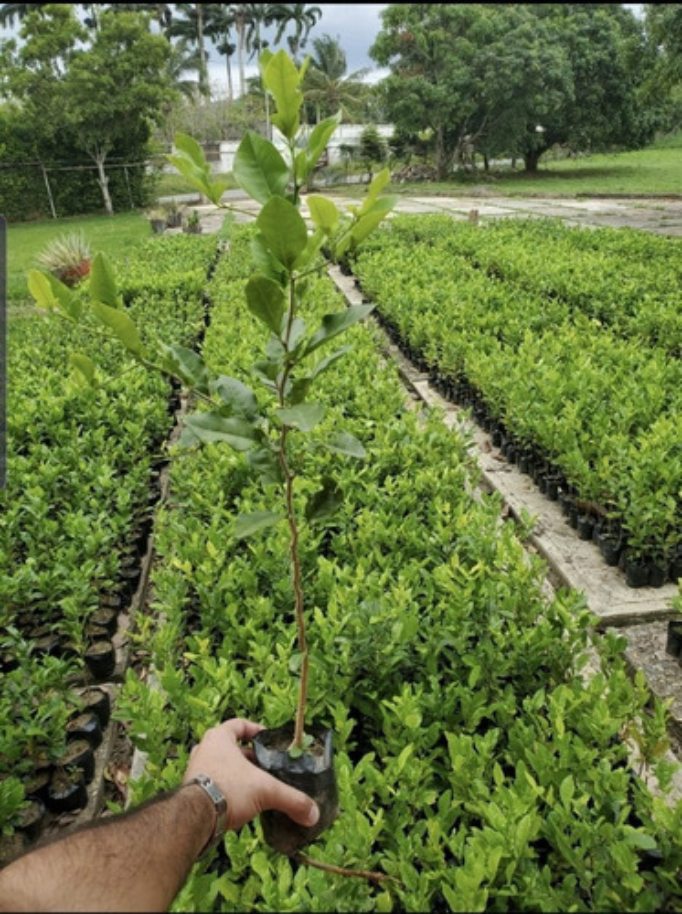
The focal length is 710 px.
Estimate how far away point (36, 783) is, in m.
2.615
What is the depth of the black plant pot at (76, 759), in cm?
277.3
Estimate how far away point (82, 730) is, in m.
2.875
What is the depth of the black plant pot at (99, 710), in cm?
306.5
